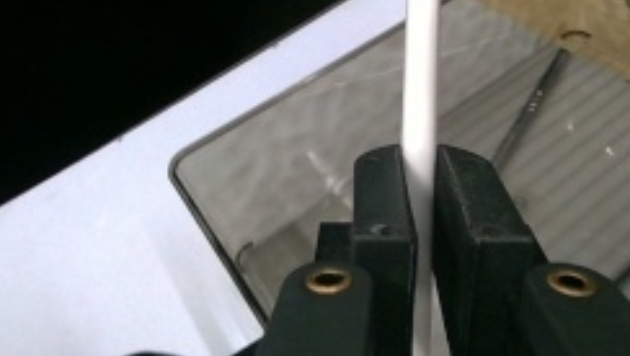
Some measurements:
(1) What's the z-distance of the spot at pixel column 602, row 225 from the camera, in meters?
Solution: around 0.253 meters
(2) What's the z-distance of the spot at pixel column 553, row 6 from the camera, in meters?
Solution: around 0.323 meters
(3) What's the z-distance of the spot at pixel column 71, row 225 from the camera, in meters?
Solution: around 0.343 meters
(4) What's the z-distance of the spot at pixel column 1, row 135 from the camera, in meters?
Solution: around 0.929 meters
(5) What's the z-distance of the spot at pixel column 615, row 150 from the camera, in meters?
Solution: around 0.276 meters
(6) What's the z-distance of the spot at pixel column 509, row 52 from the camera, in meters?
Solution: around 0.323 meters
